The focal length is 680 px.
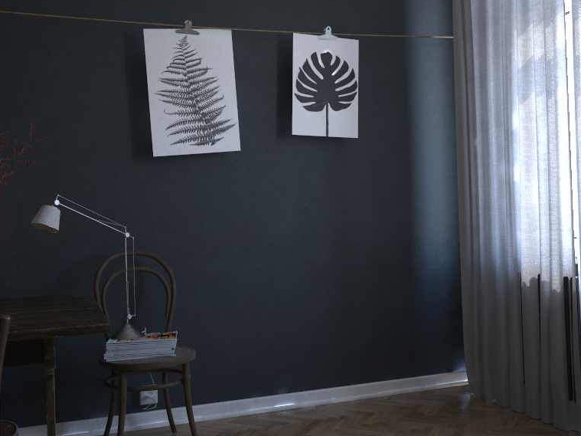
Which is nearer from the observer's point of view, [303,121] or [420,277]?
[303,121]

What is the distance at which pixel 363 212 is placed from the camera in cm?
402

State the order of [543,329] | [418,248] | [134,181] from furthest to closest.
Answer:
[418,248] → [134,181] → [543,329]

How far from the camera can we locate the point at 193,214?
3.68 metres

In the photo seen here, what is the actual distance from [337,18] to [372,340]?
191cm

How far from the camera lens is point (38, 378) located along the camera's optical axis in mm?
3415

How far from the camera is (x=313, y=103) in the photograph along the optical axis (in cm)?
380

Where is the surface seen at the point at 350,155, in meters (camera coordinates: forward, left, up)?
(3.99, -0.36, 0.37)

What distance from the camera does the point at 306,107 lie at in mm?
3785

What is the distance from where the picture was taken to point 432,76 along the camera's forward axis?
13.7 feet

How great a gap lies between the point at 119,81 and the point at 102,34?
0.25m

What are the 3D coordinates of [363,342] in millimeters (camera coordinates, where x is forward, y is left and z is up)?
(4008, -435, -737)

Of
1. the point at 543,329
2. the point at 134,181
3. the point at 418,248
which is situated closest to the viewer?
the point at 543,329

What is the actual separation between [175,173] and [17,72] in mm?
912

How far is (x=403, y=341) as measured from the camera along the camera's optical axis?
13.4ft

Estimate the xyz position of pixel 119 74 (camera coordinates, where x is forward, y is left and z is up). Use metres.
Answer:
(3.56, 0.89, 0.74)

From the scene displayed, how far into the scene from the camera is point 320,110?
12.5ft

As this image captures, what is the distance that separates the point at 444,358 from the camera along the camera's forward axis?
4.19 metres

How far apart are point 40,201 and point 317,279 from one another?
60.8 inches

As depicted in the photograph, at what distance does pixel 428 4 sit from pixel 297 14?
882 mm

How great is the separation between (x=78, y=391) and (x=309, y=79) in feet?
6.73

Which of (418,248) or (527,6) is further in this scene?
(418,248)
